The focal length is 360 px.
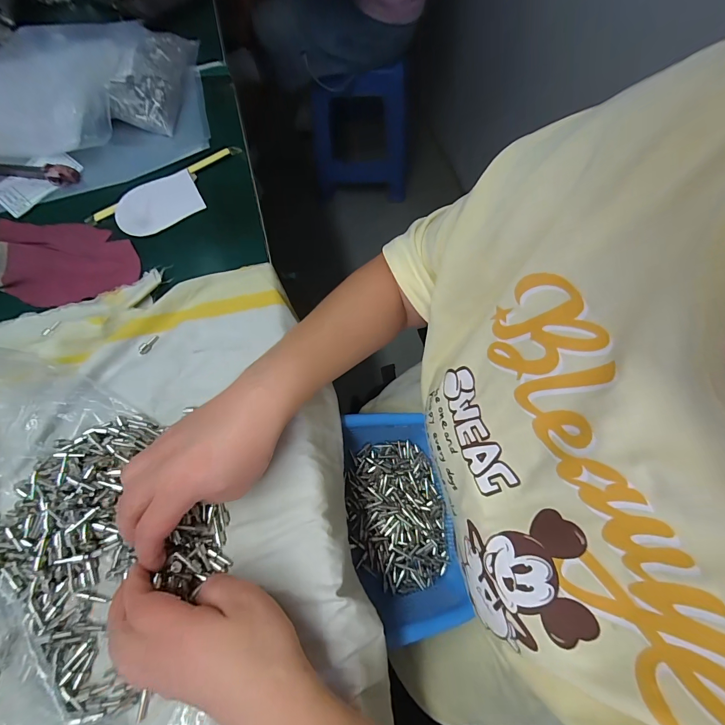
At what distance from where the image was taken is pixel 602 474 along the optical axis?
18.9 cm

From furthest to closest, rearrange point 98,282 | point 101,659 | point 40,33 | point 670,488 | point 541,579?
point 40,33, point 98,282, point 101,659, point 541,579, point 670,488

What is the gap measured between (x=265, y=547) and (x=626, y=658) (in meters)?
0.225

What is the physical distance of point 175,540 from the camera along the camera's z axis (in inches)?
10.31

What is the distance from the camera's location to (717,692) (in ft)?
0.477

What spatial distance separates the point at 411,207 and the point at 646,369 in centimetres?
135.5

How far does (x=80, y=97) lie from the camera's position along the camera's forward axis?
1.463ft

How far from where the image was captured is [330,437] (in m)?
0.340

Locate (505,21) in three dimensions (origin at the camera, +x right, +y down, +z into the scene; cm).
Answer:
(41.9, -100.9, 110.6)

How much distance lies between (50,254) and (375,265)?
0.362 metres

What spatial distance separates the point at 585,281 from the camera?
204mm

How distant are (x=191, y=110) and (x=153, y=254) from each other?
0.802 ft

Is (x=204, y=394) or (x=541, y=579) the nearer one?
(x=541, y=579)

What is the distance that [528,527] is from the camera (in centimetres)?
21.7

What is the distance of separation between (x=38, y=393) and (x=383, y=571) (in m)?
0.381

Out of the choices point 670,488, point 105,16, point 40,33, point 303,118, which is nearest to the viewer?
point 670,488

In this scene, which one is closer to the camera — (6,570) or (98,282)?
(6,570)

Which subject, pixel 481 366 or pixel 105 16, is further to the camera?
pixel 105 16

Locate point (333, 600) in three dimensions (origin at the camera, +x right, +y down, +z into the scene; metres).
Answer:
(-0.022, 0.174, 0.258)

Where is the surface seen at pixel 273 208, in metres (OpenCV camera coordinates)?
(-0.376, -0.634, 1.483)

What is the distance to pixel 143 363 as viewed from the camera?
0.334 metres

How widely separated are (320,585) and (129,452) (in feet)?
0.625

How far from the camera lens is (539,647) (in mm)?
202
